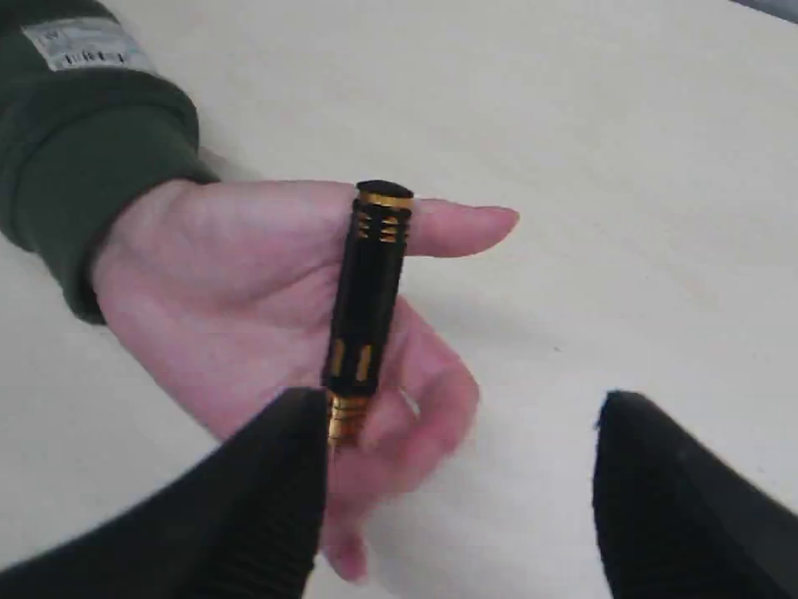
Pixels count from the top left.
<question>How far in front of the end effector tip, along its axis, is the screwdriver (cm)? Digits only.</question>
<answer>8.6</answer>
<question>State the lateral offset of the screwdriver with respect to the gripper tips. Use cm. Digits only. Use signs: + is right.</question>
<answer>-2.5</answer>
